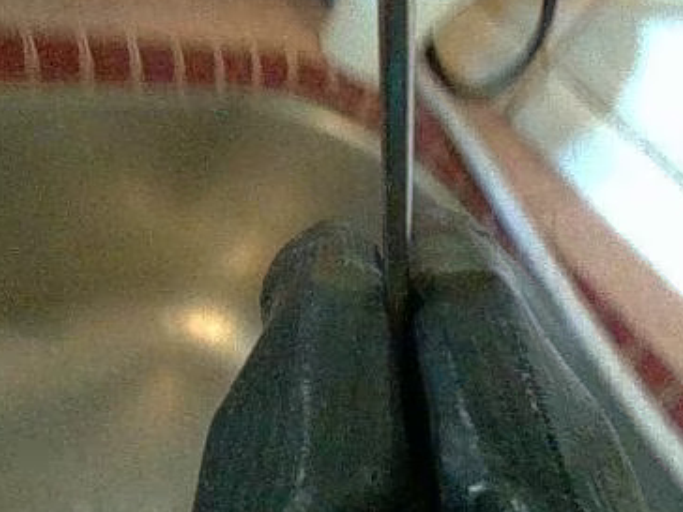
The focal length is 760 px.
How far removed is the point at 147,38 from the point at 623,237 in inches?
9.29

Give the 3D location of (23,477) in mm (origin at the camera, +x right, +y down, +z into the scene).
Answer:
(-124, 86, 296)

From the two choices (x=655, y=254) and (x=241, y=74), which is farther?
(x=655, y=254)

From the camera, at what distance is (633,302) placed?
31.8 cm

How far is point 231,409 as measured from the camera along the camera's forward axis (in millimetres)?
65

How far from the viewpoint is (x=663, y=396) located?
11.04 inches

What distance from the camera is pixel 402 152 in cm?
6.9

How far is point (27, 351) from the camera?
0.314 m

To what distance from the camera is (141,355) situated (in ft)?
1.149

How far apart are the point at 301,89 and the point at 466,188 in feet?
0.268

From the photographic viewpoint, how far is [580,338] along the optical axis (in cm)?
28.5

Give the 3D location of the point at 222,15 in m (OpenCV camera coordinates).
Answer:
(-0.049, -0.099, 0.302)

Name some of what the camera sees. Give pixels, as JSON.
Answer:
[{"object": "thin metal utensil", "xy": [393, 12]}]

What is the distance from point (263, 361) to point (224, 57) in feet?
0.779

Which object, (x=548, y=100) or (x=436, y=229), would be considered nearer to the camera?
(x=436, y=229)

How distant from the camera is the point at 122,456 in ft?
1.065

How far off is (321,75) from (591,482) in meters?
0.276
